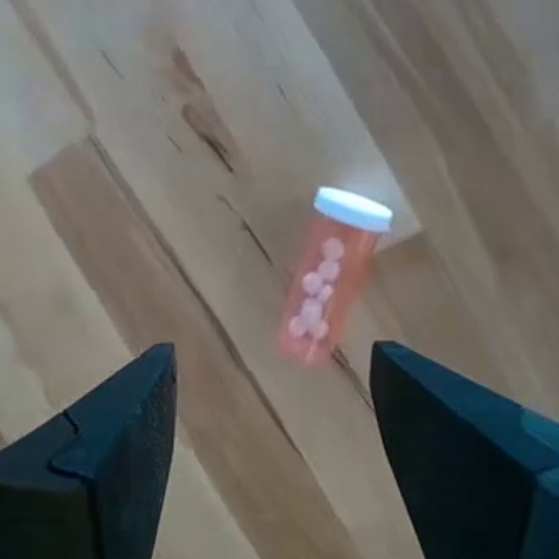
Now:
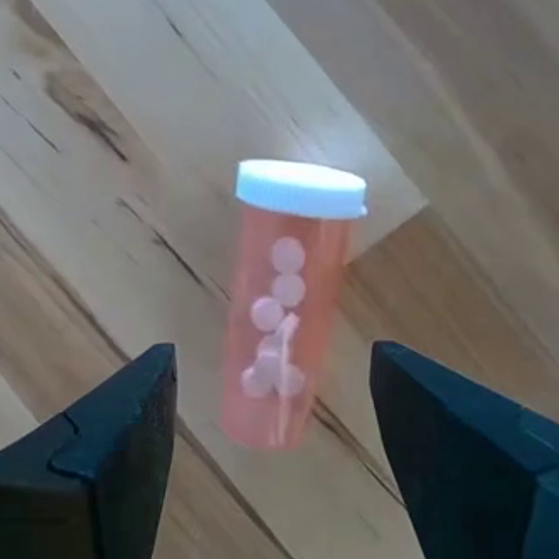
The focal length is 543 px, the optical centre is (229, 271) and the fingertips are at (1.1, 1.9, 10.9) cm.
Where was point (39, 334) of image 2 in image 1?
[140, 280]
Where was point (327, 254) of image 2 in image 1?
[360, 252]
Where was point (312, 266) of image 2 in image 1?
[348, 257]
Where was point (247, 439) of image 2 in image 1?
[285, 360]
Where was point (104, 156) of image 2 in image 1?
[216, 166]
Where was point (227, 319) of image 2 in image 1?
[286, 284]
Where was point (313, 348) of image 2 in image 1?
[339, 309]
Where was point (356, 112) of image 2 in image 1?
[385, 163]
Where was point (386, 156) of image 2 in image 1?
[399, 192]
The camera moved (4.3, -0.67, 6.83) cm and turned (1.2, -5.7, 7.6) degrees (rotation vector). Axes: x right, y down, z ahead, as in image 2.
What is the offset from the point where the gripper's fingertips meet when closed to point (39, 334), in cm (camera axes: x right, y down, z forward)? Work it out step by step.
In image 1: (140, 280)
Lens distortion: small
Corrected for the turn = (140, 280) rotated by (-1.2, 5.7, -7.6) degrees = (197, 299)
Parallax in x = 197 - 39 = 158 px
Pixels from centre = 197 - 229 = -32 px
Depth = (focal length × move right - pixels from centre × move ahead) / parallax = (543 × 4.3 - (-32) × 6.83) / 158 = (2334.9 - (-218.56)) / 158 = 2553.46 / 158 = 16.2 cm
Right of the camera = (x - centre x) × depth / focal length = (39 - 229) × 16.2 / 543 = -5.7 cm
Down from the camera = (y - centre y) × depth / focal length = (334 - 271) × 16.2 / 543 = 1.9 cm
From the fingertips = (right, down, depth) - fingertips = (-5.7, 1.9, 16.2) - (1.1, 1.9, 10.9) = (-6.8, 0.0, 5.3) cm
Between the fingers? no
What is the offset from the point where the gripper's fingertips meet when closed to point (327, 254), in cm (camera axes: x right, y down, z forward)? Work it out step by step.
In image 1: (360, 252)
Lens distortion: small
Corrected for the turn = (360, 252) rotated by (-1.2, 5.7, -7.6) degrees = (415, 242)
Parallax in x = 415 - 327 = 88 px
Pixels from centre = 415 - 229 = 186 px
Depth = (focal length × move right - pixels from centre × move ahead) / parallax = (543 × 4.3 - 186 × 6.83) / 88 = (2334.9 - 1270.38) / 88 = 1064.52 / 88 = 12.1 cm
Right of the camera = (x - centre x) × depth / focal length = (327 - 229) × 12.1 / 543 = 2.2 cm
Down from the camera = (y - centre y) × depth / focal length = (254 - 271) × 12.1 / 543 = -0.4 cm
From the fingertips = (right, down, depth) - fingertips = (2.2, -0.4, 12.1) - (1.1, 1.9, 10.9) = (1.1, -2.3, 1.2) cm
Between the fingers? no
